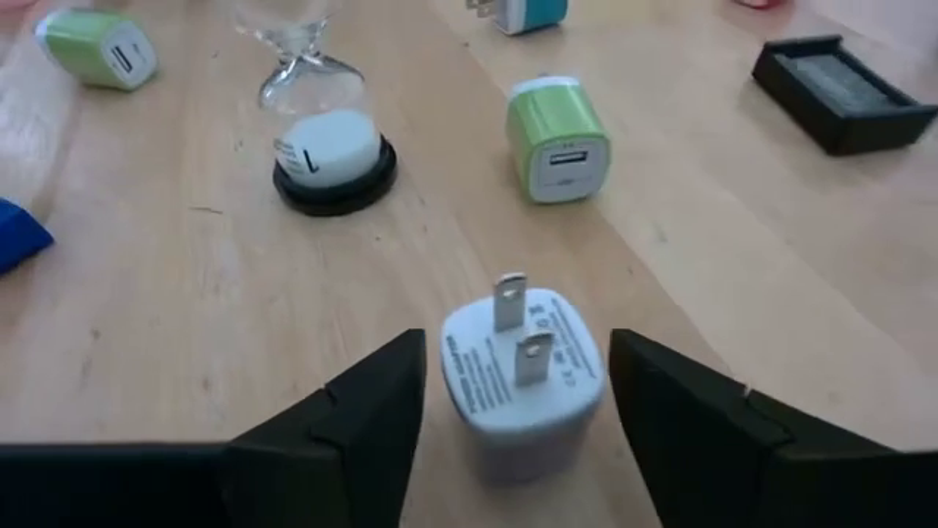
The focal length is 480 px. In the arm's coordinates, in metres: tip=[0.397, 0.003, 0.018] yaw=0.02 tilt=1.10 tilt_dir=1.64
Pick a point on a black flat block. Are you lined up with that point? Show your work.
Black flat block: pixel (842, 96)
Going straight down, the gripper lands at: (517, 346)
Gap right in the image ≈ 0.133 m
Gap up in the image ≈ 0.114 m
Image right, in the arm's axes = (cos(yaw), sin(yaw)) = (cos(0.02), sin(0.02)) = (1.000, 0.020)
Image up, in the arm's axes = (-sin(yaw), cos(yaw)) = (-0.020, 1.000)
Move = gap right * image right + gap up * image up = 0.133 * (1.000, 0.020) + 0.114 * (-0.020, 1.000) = (0.131, 0.117) m
Goal = tip + move = (0.397, 0.003) + (0.131, 0.117) = (0.528, 0.120) m
Length of the move = sqrt(0.131^2 + 0.117^2) = 0.176 m
Lined up (within 0.02 m)? 0.176 >= 0.02, so no
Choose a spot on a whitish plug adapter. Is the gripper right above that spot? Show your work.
Whitish plug adapter: pixel (522, 365)
Going straight down, the gripper lands at: (517, 346)
Gap right in the image ≈ 0.000 m
Gap up in the image ≈ -0.016 m
Image right, in the arm's axes = (cos(yaw), sin(yaw)) = (cos(0.02), sin(0.02)) = (1.000, 0.020)
Image up, in the arm's axes = (-sin(yaw), cos(yaw)) = (-0.020, 1.000)
Move = gap right * image right + gap up * image up = 0.000 * (1.000, 0.020) + (-0.016) * (-0.020, 1.000) = (0.000, -0.016) m
Goal = tip + move = (0.397, 0.003) + (0.000, -0.016) = (0.397, -0.013) m
Length of the move = sqrt(0.000^2 + (-0.016)^2) = 0.016 m
Lined up (within 0.02 m)? 0.016 < 0.02, so yes
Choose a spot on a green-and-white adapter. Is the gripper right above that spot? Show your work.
Green-and-white adapter: pixel (557, 140)
Going straight down, the gripper lands at: (517, 346)
Gap right in the image ≈ 0.016 m
Gap up in the image ≈ 0.070 m
Image right, in the arm's axes = (cos(yaw), sin(yaw)) = (cos(0.02), sin(0.02)) = (1.000, 0.020)
Image up, in the arm's axes = (-sin(yaw), cos(yaw)) = (-0.020, 1.000)
Move = gap right * image right + gap up * image up = 0.016 * (1.000, 0.020) + 0.070 * (-0.020, 1.000) = (0.015, 0.070) m
Goal = tip + move = (0.397, 0.003) + (0.015, 0.070) = (0.412, 0.073) m
Length of the move = sqrt(0.015^2 + 0.070^2) = 0.072 m
Lined up (within 0.02 m)? 0.072 >= 0.02, so no
